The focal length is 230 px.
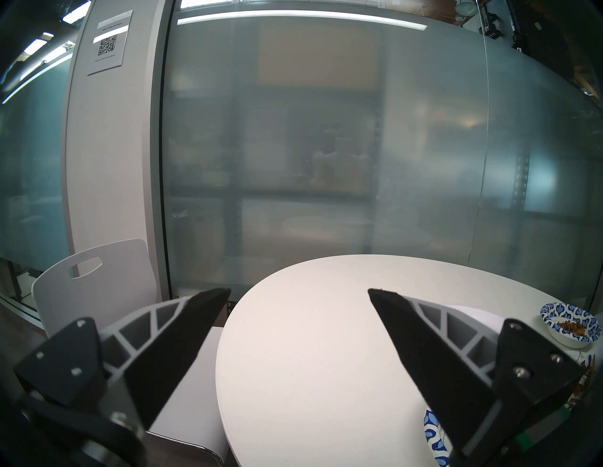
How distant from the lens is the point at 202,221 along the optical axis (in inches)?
37.36

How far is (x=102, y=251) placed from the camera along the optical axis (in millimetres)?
625

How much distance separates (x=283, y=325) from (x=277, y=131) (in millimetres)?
710

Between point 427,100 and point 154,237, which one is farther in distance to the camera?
point 154,237

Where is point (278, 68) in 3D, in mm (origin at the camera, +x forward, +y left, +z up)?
(806, 83, 617)

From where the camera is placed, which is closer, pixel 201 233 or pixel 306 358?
pixel 306 358

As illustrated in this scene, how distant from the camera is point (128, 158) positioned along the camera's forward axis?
824 mm

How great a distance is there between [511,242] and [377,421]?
112.4cm

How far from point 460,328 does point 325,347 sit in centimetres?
34.4

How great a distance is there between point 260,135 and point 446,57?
80.7 cm

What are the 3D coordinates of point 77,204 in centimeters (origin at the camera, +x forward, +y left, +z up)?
(87.8, 102.2, 12.5)

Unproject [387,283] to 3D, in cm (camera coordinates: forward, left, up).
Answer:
(62.7, -24.4, -14.4)

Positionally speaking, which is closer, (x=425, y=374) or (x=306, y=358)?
(x=425, y=374)

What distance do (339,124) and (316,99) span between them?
0.412 ft

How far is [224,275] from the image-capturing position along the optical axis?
3.289 feet

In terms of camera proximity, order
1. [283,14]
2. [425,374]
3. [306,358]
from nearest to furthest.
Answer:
[425,374] → [306,358] → [283,14]

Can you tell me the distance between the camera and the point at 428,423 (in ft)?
0.642

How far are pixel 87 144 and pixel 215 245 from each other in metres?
0.725

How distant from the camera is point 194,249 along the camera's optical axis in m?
0.979

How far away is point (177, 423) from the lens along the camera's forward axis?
29.6cm

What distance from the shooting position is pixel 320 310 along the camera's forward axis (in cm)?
48.1

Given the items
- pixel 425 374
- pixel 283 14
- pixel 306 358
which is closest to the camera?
pixel 425 374

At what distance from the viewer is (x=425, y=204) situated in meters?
0.899
